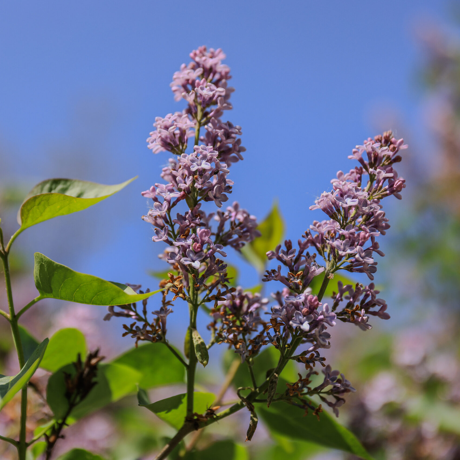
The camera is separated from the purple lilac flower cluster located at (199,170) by 36 cm.
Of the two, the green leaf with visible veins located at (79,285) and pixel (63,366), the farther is pixel (63,366).
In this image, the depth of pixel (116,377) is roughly 44 cm.
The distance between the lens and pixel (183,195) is 36 cm.
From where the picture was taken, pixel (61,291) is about 35 cm away.
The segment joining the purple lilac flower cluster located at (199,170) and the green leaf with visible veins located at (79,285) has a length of 9 cm.
